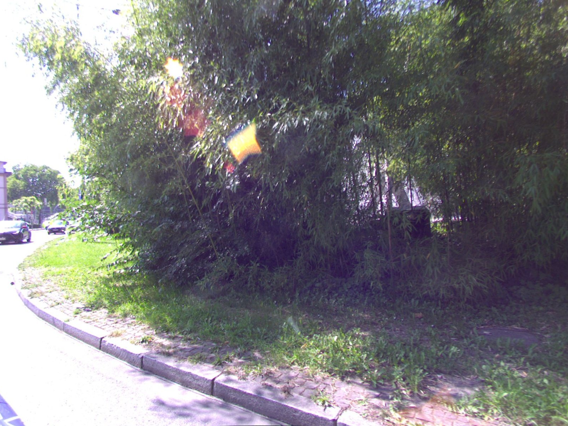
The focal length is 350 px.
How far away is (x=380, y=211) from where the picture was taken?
475cm

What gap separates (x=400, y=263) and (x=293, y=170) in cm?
183

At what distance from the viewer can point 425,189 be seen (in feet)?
15.6

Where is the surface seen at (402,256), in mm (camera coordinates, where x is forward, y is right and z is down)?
(4622, 1512, 544)

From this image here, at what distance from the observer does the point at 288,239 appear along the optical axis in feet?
23.4

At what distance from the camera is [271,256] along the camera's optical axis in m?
6.50

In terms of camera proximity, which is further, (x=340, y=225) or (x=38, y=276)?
(x=38, y=276)

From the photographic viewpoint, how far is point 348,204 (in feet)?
15.2

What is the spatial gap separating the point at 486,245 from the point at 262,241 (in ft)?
11.4

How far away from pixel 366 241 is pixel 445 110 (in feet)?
6.21

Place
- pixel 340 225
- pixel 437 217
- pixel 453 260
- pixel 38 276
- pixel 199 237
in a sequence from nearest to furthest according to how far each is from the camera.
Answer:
pixel 453 260, pixel 437 217, pixel 340 225, pixel 199 237, pixel 38 276

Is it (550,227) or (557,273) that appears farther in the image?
(557,273)

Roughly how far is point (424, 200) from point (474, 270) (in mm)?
1137

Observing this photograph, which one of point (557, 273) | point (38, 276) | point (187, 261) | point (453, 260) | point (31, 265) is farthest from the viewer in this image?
point (31, 265)

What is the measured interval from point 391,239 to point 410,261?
0.51 meters

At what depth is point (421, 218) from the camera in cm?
435

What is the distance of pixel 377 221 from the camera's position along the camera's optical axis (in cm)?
502

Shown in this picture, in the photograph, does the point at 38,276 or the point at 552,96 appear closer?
the point at 552,96

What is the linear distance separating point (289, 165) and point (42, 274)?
7.21 meters

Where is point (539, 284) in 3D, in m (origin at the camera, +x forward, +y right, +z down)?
(4.74, 3.27, 0.88)

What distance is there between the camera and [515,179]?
15.2ft

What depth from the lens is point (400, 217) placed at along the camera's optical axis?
4986 mm

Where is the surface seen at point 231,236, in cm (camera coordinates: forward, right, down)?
(638, -95, 41)
